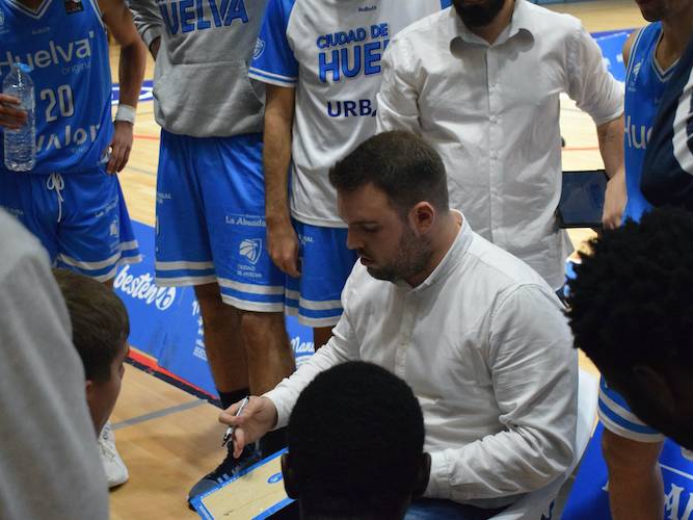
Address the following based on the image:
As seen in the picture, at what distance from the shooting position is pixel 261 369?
350cm

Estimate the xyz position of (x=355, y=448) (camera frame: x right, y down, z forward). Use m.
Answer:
(0.02, 0.31, 1.64)

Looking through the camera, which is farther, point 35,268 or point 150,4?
point 150,4

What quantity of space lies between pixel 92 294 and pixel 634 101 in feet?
4.77

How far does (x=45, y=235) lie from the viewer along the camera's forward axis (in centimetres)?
378

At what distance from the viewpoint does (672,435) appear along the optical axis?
1.48 meters

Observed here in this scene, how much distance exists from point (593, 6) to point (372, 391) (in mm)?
16016

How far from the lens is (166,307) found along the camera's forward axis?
189 inches

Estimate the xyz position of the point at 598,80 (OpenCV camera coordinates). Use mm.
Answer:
(764, -542, 3015)

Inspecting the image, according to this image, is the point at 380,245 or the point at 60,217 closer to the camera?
the point at 380,245

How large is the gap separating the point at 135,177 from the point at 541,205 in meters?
5.50

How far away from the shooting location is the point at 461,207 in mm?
2984

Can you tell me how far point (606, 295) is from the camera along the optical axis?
143cm

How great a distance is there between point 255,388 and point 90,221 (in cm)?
92

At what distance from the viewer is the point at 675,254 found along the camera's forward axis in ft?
4.67

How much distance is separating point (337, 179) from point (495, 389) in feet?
2.11

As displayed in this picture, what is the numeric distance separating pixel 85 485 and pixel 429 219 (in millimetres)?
1512

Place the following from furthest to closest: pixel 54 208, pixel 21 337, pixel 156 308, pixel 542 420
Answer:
pixel 156 308 → pixel 54 208 → pixel 542 420 → pixel 21 337

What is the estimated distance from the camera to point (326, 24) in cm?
312

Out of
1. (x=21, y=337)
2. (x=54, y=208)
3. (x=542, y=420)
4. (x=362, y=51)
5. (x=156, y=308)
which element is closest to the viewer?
(x=21, y=337)

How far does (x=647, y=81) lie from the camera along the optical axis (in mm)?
2435

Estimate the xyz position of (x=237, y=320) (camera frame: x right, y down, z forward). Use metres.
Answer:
(-0.41, 0.23, 3.73)

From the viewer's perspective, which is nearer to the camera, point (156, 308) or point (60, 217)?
point (60, 217)
